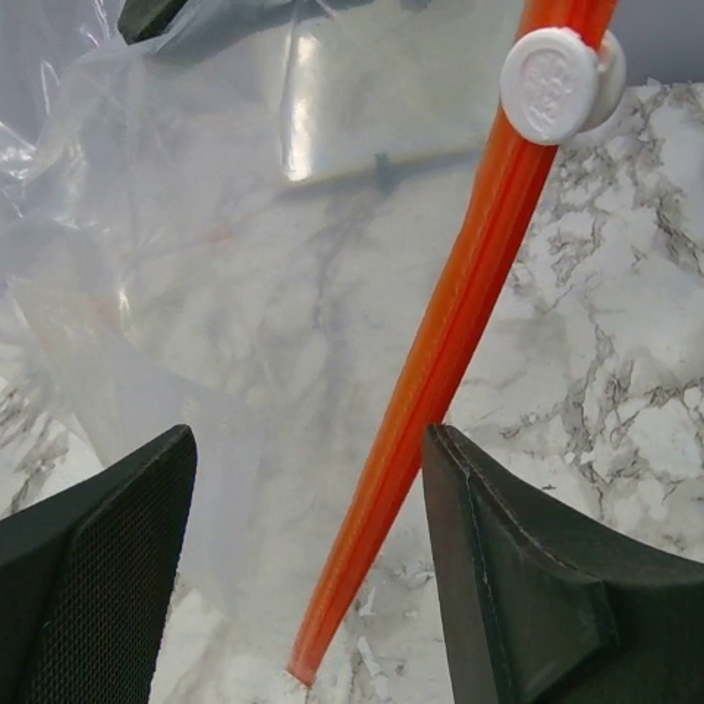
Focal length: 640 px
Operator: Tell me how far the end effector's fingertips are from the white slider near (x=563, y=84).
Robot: 9.2cm
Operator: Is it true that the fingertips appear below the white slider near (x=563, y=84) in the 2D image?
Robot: yes
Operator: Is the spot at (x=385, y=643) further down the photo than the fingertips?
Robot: yes
